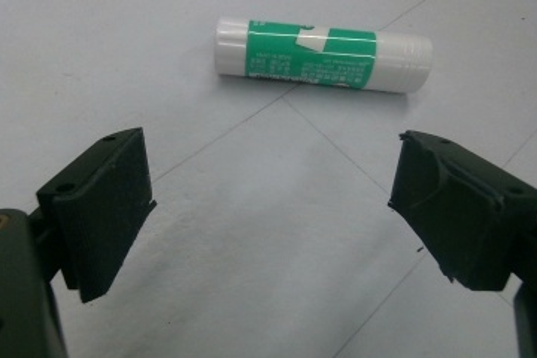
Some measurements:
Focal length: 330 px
Width of the glue stick please. The glue stick: about 2.4 cm.
The glue stick length? It measures roughly 9.5 cm.
